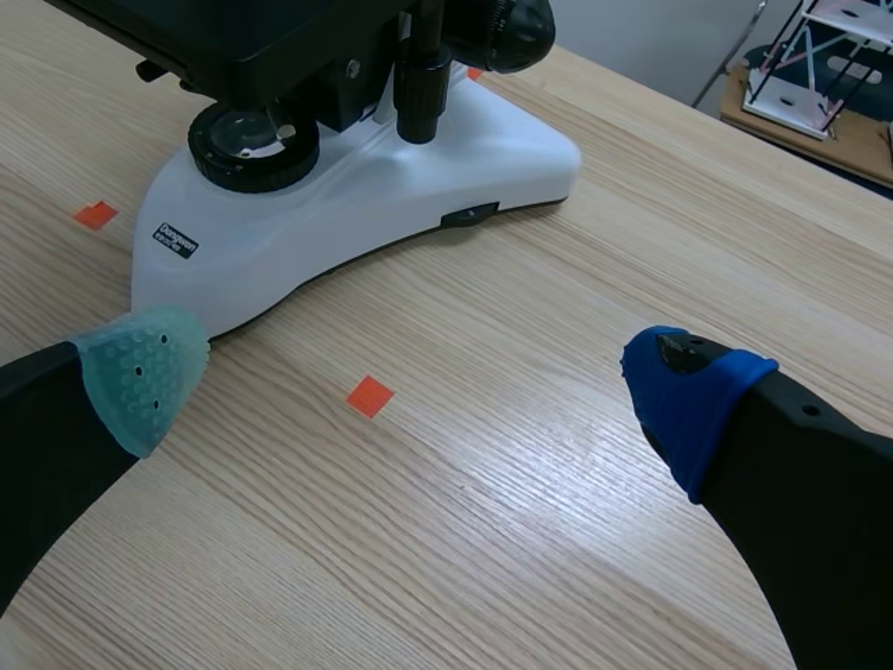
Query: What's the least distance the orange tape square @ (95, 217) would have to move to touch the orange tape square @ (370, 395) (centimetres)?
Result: 19.5
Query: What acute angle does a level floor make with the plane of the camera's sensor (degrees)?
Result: 31
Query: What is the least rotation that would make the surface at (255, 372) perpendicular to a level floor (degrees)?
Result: 90
